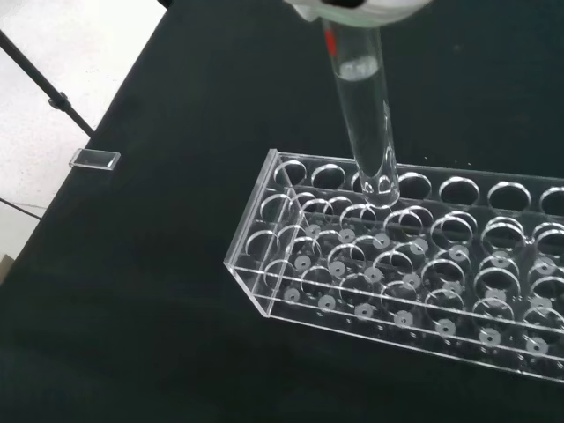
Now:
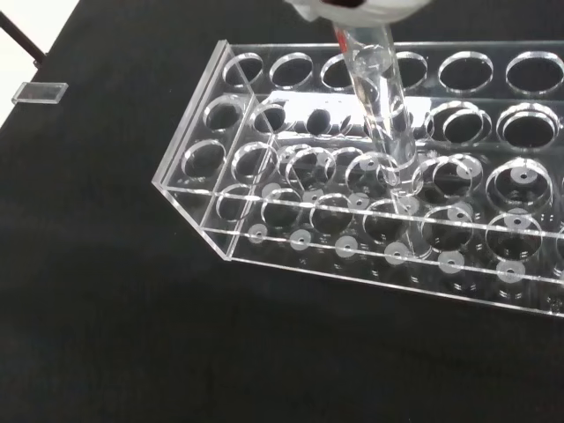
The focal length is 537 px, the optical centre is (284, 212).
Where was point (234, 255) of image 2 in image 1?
[272, 313]
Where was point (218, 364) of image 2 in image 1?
[261, 403]
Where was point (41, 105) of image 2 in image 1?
[97, 170]
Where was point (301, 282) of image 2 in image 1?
[327, 338]
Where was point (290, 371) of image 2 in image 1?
[319, 410]
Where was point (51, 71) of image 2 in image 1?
[104, 141]
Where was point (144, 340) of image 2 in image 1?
[198, 381]
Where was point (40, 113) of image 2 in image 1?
[96, 178]
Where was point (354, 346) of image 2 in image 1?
[370, 392]
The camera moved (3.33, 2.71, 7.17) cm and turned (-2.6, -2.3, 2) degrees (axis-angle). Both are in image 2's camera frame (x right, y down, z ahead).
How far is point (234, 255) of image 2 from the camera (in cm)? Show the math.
Match in image 1: (272, 313)
Lens distortion: small
Without the rotation = (272, 313) rotated by (2.6, 2.3, -2) degrees = (297, 288)
Parallax in x = 297 - 234 = 63 px
Pixels from centre = 297 - 284 = 13 px
Depth = (focal length * move right - pixels from centre * move ahead) / parallax = (537 * 3.33 - 13 * 7.17) / 63 = (1788.21 - 93.21) / 63 = 1695 / 63 = 26.9 cm
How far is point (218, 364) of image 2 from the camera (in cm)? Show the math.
Match in image 1: (261, 403)
Lens distortion: small
Without the rotation = (261, 403) rotated by (2.6, 2.3, -2) degrees = (289, 376)
Parallax in x = 289 - 218 = 71 px
Pixels from centre = 289 - 284 = 5 px
Depth = (focal length * move right - pixels from centre * move ahead) / parallax = (537 * 3.33 - 5 * 7.17) / 71 = (1788.21 - 35.85) / 71 = 1752.36 / 71 = 24.7 cm
